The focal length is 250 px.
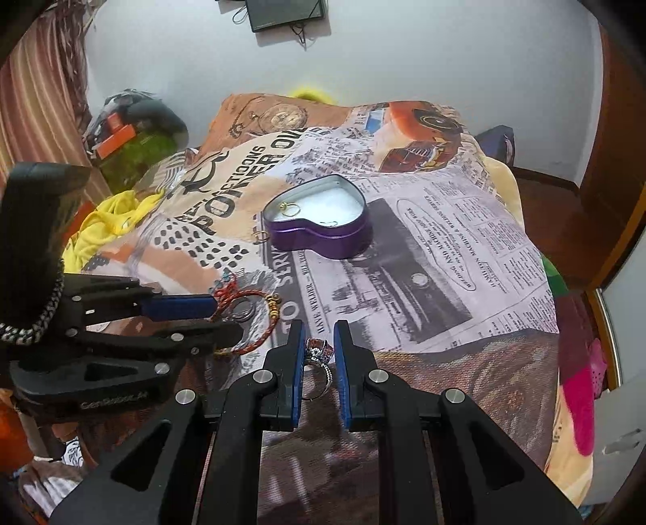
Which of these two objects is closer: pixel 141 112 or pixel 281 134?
pixel 281 134

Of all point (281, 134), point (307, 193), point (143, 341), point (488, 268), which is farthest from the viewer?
point (281, 134)

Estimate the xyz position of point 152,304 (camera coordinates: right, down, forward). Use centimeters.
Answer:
(-11.0, 2.5, 14.2)

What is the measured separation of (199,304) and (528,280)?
0.276m

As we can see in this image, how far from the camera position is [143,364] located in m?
0.084

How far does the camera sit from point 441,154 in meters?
0.369

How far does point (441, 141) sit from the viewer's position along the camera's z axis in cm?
45.3

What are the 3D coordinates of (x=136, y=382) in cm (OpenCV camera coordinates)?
(-6.9, 4.5, 7.1)

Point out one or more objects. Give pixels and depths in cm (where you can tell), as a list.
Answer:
- jewelled silver ring (318, 355)
- printed blanket (464, 250): 19.5 cm
- purple heart-shaped tin (323, 238): 20.7 cm
- red braided bracelet (250, 343)
- gold ring (291, 209)

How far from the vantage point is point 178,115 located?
4.331 feet

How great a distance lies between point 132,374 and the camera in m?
0.076

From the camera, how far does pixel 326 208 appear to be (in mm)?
247

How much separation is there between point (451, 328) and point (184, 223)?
0.297 meters

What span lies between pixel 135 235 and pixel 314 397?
0.860 feet

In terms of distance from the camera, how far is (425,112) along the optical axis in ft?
1.816

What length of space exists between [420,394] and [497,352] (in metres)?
0.103

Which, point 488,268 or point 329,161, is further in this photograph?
point 329,161

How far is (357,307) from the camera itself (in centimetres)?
17.0
